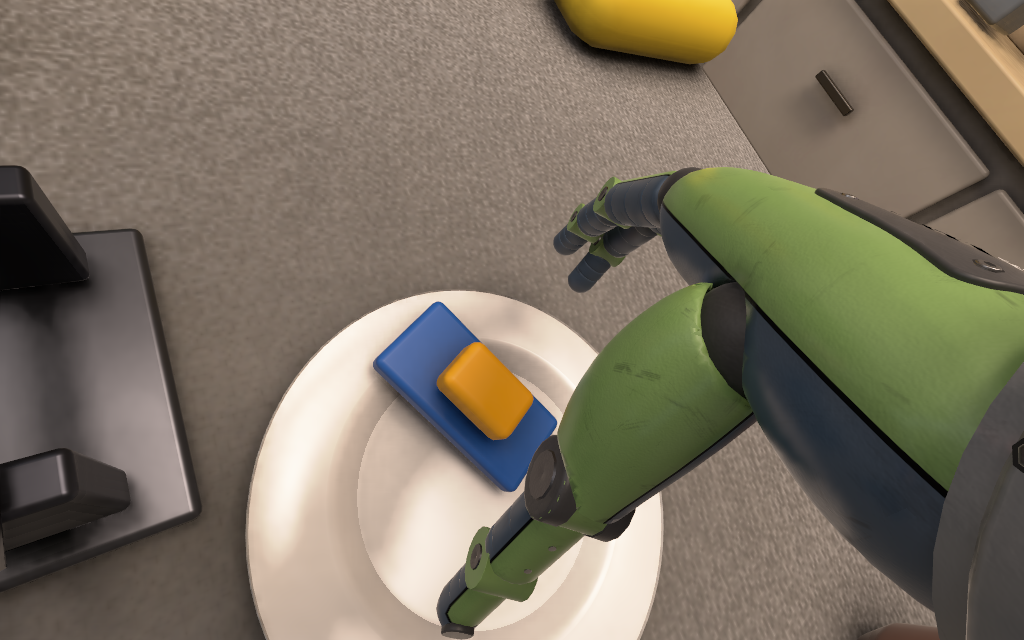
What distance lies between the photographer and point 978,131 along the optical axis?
0.853m

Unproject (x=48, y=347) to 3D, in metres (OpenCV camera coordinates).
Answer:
(-0.188, 0.011, 0.175)

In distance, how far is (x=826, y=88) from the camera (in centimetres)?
98.6

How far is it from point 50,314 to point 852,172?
4.345 ft

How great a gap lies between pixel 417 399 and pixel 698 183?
0.527 ft

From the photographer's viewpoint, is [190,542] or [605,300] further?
[605,300]

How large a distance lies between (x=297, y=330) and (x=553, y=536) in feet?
0.586

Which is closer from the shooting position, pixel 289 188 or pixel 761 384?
pixel 761 384

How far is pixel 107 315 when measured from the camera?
0.188 m

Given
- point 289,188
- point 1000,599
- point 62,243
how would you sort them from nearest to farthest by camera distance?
point 1000,599
point 62,243
point 289,188

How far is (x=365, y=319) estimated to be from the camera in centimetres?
22.8

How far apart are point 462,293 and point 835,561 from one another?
35.0 cm

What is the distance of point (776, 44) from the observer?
107.3 cm

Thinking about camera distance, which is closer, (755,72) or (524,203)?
(524,203)

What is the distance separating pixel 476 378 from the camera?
8.24 inches

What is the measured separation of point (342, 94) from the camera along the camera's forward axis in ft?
1.001

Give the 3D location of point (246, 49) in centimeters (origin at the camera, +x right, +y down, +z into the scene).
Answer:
(-17.5, -17.8, 28.5)

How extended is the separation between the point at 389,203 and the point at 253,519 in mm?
194

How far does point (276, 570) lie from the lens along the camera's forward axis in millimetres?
171

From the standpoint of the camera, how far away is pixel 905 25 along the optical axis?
90.4 centimetres

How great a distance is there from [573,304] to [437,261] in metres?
0.105

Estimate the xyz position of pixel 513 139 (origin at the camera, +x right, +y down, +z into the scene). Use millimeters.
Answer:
(1, -153, 366)

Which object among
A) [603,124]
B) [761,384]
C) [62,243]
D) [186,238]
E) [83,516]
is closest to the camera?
[761,384]
